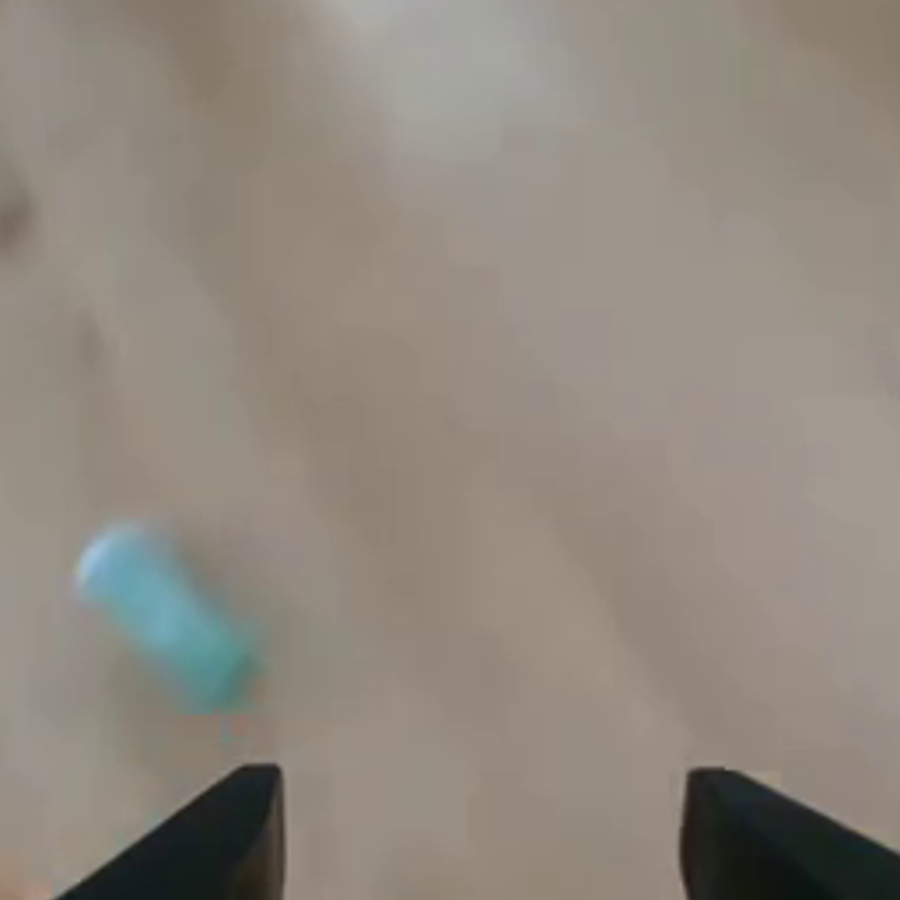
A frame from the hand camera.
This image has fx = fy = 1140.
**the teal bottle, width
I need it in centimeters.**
2.9 cm

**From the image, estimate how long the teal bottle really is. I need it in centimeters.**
6.9 cm

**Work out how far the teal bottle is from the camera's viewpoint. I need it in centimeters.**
34.7 cm

